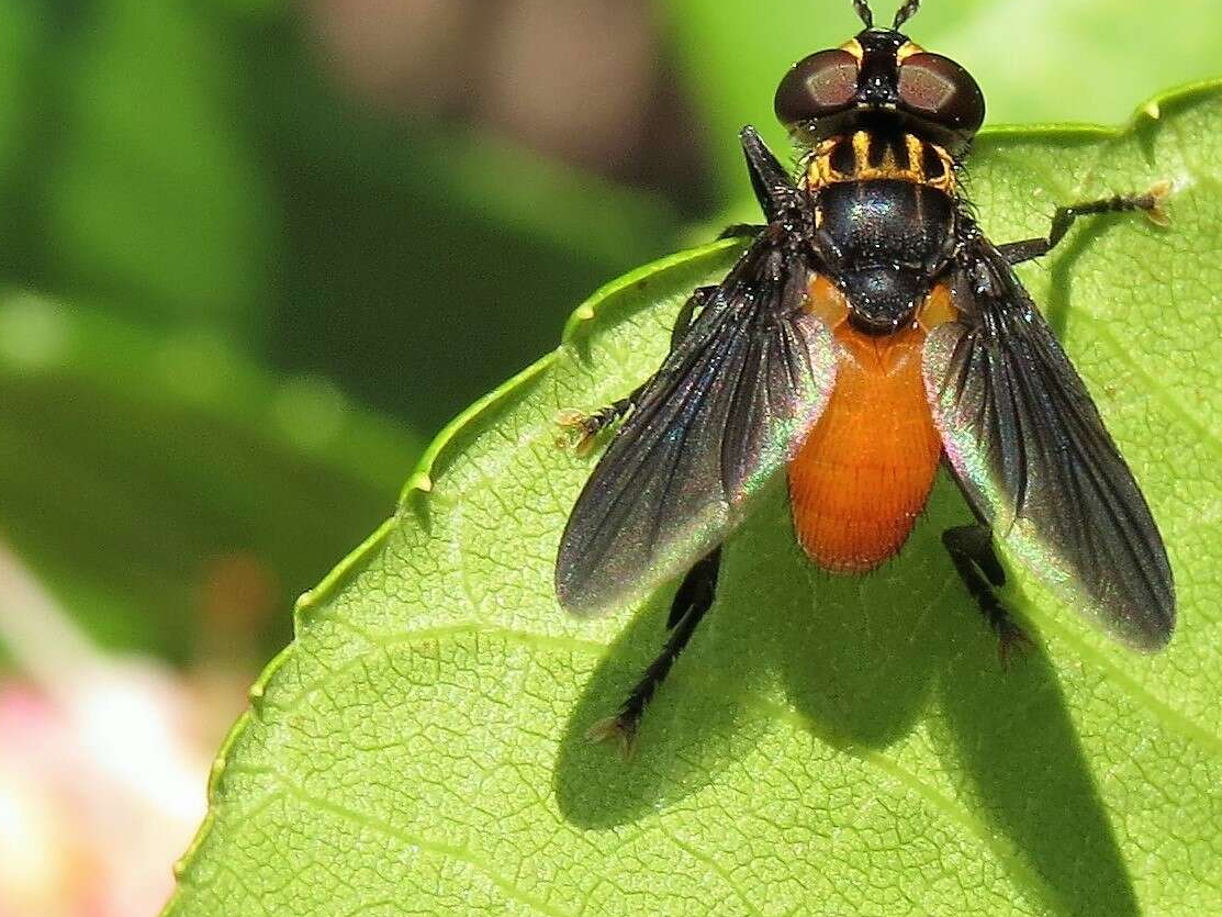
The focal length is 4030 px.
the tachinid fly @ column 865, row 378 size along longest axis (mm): 11
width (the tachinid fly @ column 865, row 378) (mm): 7
